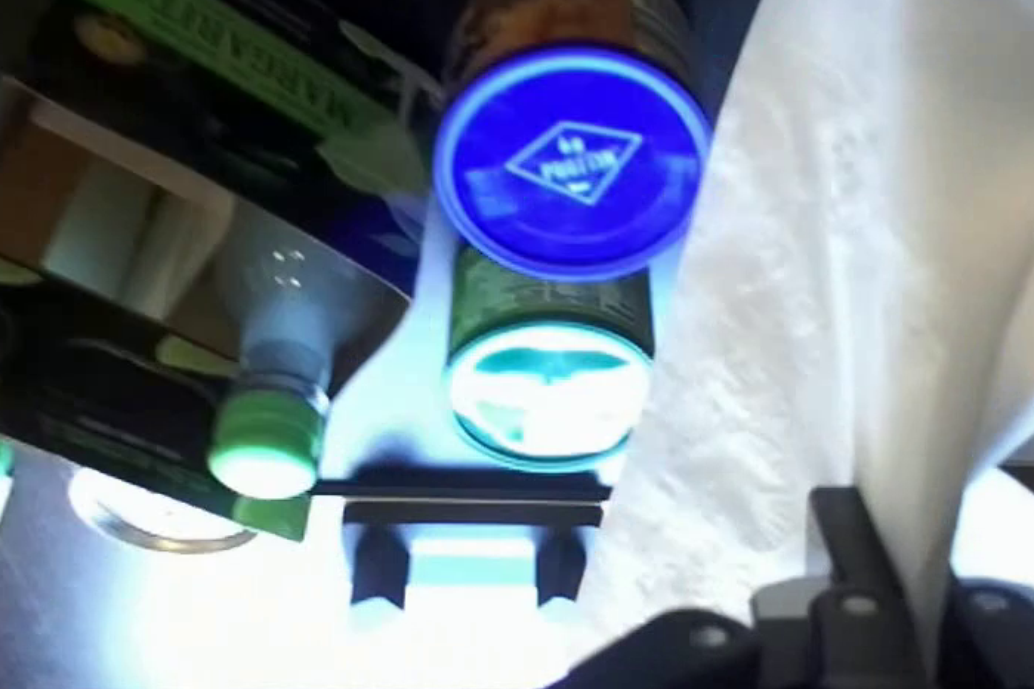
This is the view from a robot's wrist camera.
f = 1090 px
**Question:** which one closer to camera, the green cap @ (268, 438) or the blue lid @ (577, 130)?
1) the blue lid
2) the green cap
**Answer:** 2)

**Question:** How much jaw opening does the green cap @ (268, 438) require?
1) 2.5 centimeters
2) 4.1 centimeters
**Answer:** 1)

